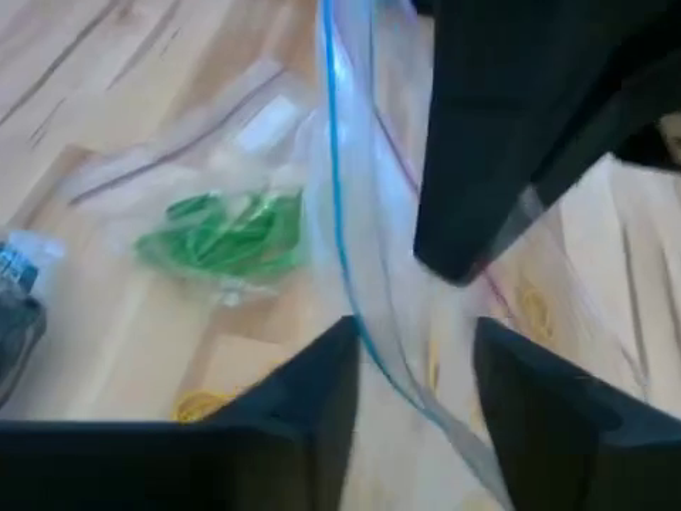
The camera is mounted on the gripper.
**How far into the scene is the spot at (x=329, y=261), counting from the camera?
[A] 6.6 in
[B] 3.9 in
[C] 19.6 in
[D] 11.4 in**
D

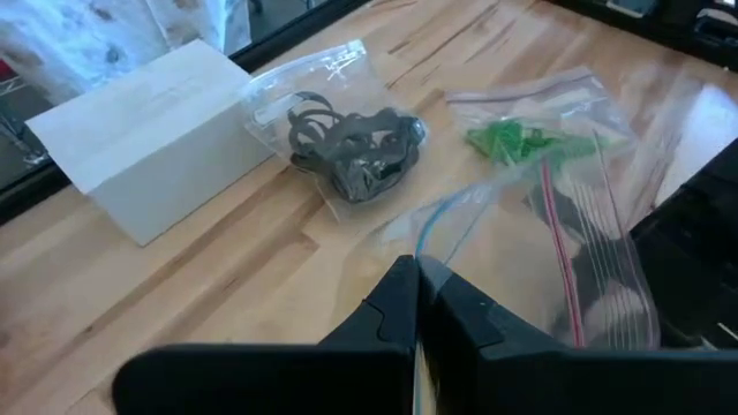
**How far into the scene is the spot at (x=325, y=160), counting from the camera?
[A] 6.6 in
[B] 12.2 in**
B

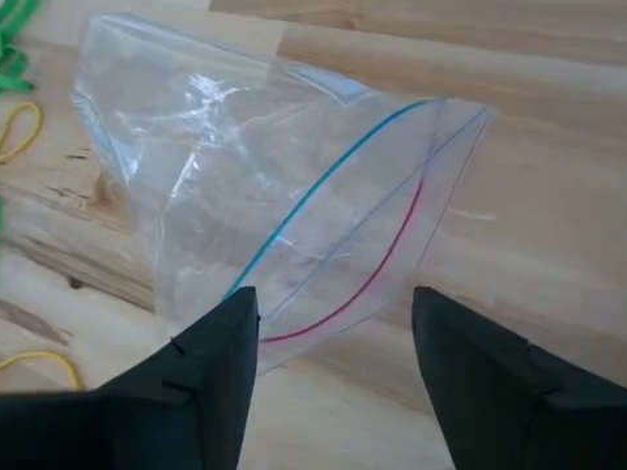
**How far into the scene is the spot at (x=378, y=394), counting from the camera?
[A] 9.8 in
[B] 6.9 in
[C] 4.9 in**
B

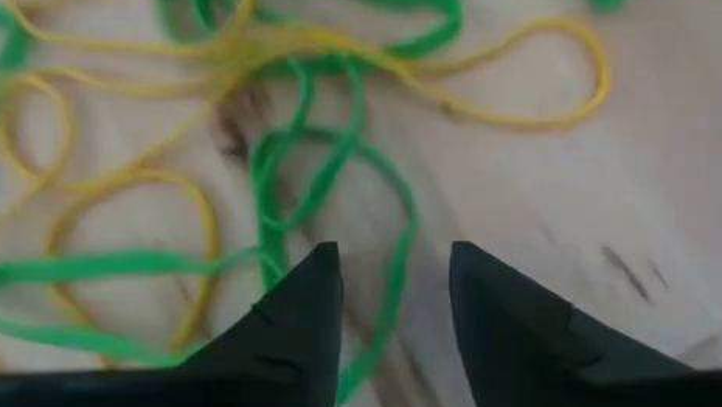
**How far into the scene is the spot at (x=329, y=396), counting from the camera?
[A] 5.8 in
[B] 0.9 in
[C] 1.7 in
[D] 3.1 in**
D

